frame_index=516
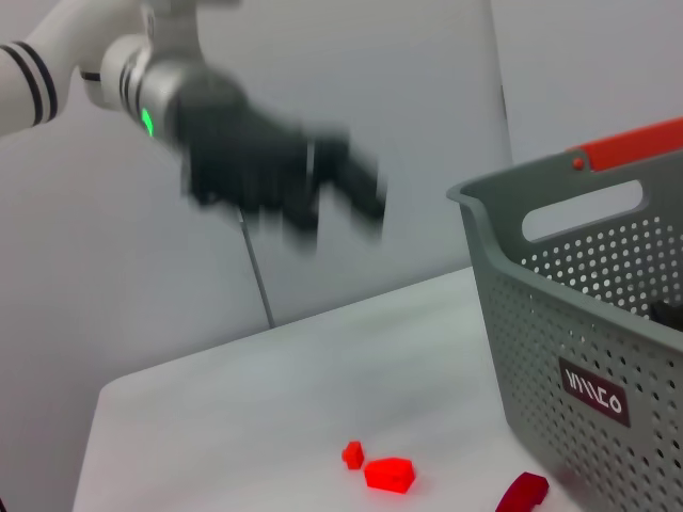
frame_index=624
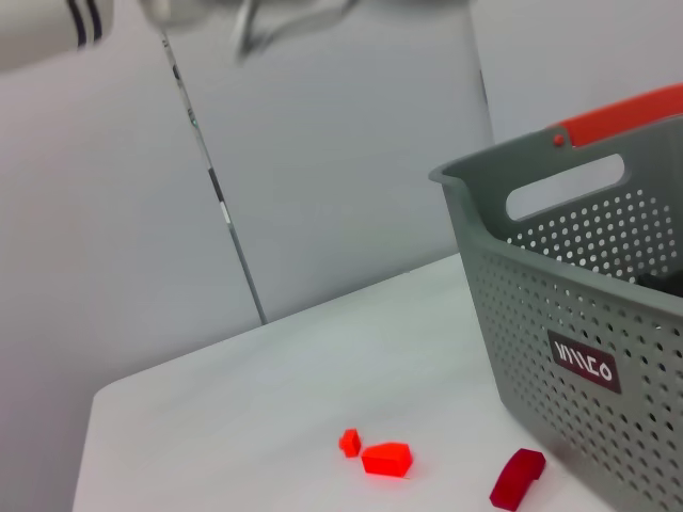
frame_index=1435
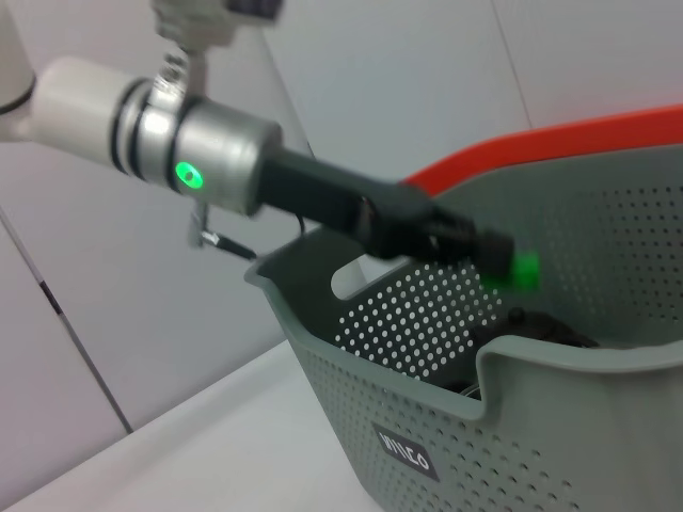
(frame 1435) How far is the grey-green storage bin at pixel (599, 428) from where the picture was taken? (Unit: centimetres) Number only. 20.9
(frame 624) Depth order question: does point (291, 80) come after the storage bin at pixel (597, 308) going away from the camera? Yes.
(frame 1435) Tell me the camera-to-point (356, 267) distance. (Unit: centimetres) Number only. 94.7
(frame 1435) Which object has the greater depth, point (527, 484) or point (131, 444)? point (131, 444)
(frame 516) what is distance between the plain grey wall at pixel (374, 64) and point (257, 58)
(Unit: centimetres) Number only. 14.8
